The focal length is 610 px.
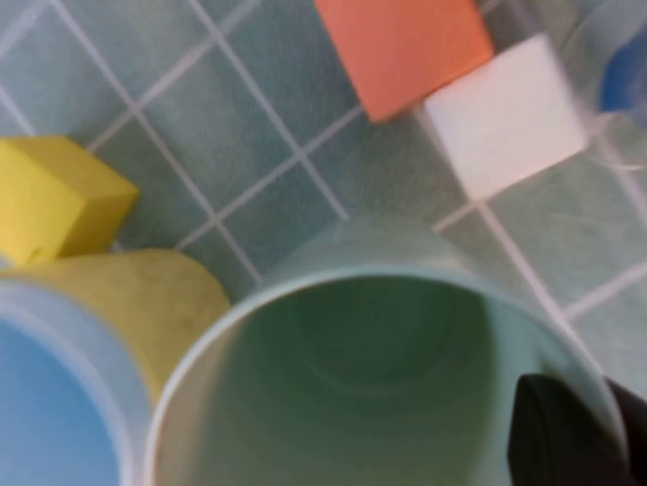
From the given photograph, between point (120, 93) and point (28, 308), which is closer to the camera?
point (28, 308)

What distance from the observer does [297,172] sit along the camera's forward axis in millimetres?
237

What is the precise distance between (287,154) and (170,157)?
0.048m

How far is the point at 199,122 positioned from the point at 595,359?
0.580 feet

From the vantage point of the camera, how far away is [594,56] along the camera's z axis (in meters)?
0.209

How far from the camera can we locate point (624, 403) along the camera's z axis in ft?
0.325

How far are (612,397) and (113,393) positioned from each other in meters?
0.105

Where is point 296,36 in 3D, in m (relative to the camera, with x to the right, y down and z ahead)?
(-0.007, -0.079, 0.225)

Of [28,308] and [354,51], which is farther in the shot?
[354,51]

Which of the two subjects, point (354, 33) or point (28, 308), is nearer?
point (28, 308)

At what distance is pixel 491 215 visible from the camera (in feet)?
0.748

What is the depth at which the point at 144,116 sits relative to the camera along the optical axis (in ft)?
0.797

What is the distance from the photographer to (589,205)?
0.222 metres

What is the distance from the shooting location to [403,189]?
9.11 inches

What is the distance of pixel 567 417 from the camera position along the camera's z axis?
94 millimetres

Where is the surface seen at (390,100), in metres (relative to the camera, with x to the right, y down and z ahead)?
(0.023, -0.047, 0.189)

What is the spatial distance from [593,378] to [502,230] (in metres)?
0.138
